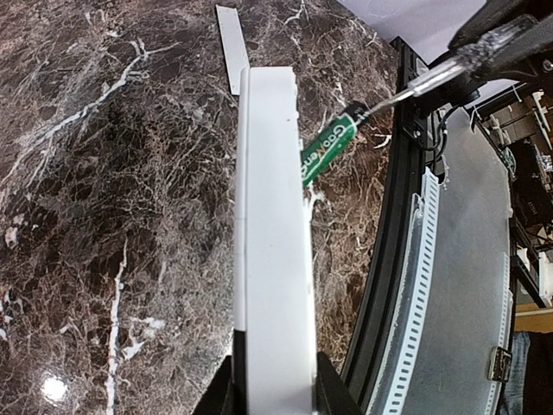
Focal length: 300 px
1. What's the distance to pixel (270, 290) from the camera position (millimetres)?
roughly 81 mm
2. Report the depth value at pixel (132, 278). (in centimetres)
roughly 20.9 cm
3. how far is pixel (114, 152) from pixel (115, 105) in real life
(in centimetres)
roughly 4.8 cm
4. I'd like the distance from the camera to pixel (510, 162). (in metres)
roughly 2.659 m
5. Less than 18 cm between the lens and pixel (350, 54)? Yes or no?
no
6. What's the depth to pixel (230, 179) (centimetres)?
roughly 27.1 cm
